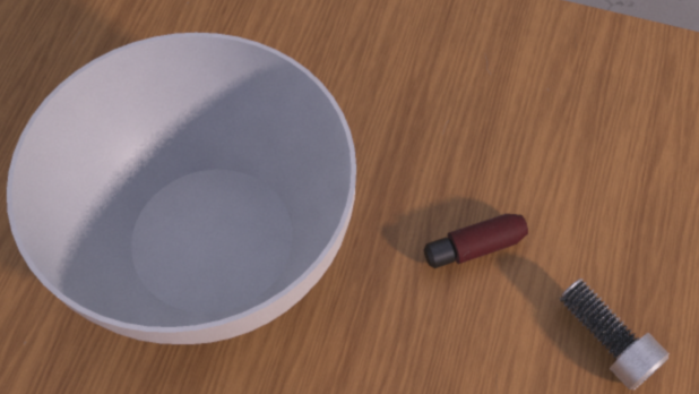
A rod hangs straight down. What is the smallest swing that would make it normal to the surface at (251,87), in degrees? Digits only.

71

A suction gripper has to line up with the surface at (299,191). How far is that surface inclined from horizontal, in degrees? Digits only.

49

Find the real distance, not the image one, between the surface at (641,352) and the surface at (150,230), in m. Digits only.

0.24

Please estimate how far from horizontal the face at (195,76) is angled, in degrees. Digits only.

74

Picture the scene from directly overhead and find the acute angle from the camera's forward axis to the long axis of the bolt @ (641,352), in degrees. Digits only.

34

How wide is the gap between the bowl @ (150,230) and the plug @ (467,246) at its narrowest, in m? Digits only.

0.05

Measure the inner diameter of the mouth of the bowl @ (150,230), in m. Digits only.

0.14

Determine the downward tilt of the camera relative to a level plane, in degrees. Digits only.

62

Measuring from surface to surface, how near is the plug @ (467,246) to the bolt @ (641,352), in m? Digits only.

0.04

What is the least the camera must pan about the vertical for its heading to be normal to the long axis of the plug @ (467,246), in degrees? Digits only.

19

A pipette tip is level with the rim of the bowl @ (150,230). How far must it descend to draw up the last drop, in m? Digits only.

0.07

